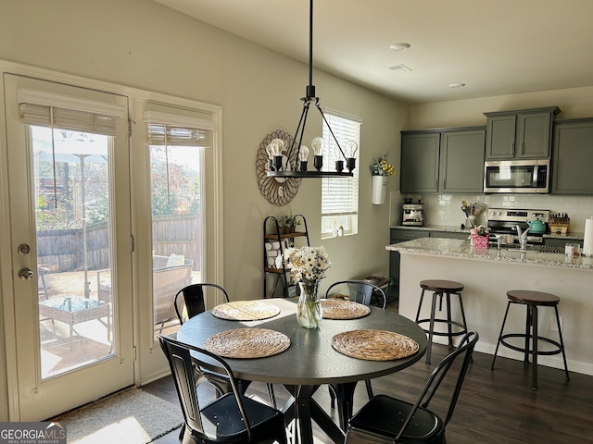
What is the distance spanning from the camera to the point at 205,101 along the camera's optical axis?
3.60 metres

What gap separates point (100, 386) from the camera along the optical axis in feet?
9.92

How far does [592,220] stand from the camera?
3.67 metres

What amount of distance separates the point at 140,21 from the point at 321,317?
2440 millimetres

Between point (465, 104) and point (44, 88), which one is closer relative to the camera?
point (44, 88)

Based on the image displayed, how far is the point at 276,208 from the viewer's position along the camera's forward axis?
173 inches

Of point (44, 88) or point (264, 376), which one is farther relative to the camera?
point (44, 88)

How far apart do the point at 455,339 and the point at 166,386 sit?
275cm

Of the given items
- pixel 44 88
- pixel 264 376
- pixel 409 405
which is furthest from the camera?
pixel 44 88

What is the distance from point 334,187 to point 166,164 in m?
2.50

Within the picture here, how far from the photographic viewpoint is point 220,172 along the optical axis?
12.2 feet

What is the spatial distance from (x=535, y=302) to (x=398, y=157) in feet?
12.4

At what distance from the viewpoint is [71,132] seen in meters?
2.76

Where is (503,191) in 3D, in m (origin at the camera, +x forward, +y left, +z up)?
(5.89, -2.83, 0.41)

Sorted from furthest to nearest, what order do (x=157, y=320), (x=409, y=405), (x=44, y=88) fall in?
(x=157, y=320), (x=44, y=88), (x=409, y=405)

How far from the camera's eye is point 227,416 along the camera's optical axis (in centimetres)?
205

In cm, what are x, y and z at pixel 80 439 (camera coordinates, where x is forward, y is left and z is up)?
(254, 127, -128)

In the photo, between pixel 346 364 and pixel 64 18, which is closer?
pixel 346 364

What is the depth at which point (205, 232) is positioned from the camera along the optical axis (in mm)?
3656

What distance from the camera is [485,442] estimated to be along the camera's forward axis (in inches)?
102

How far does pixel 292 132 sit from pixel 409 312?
2.24 metres

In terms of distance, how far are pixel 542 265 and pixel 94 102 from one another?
361 cm

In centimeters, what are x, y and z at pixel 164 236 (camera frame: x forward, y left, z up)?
(339, 104, -11)
